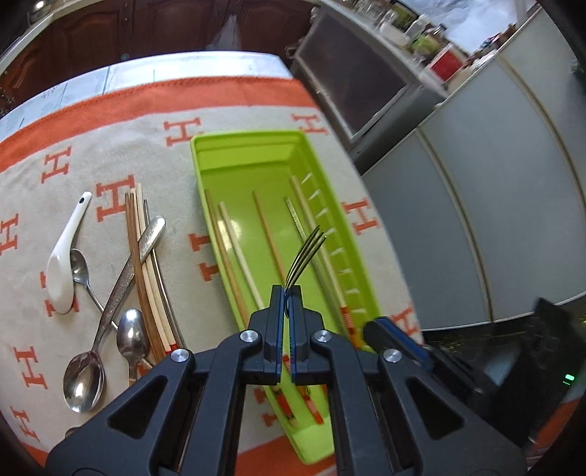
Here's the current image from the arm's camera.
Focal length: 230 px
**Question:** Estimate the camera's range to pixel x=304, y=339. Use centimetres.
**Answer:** ~7.9 cm

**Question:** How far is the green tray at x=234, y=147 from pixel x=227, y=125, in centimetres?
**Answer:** ~6.9 cm

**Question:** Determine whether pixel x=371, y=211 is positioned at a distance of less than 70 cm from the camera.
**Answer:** yes

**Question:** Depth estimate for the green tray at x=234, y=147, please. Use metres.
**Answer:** ~0.205 m

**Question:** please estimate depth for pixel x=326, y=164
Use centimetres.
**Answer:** ~28.1 cm

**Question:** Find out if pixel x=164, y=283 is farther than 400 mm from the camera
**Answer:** no

